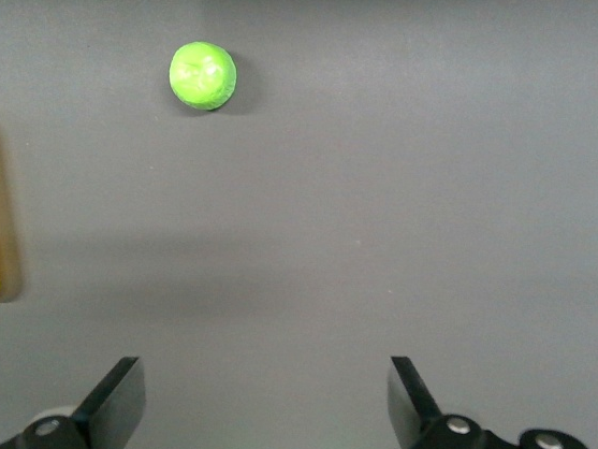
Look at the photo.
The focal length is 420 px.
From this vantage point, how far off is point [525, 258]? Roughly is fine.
0.58 m
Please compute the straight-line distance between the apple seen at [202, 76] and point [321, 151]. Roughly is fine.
0.17 m
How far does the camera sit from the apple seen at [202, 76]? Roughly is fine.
0.45 m
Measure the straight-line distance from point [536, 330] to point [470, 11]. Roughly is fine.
0.44 m
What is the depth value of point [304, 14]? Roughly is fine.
0.50 m
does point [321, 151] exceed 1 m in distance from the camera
no
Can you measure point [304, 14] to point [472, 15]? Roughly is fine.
0.20 m
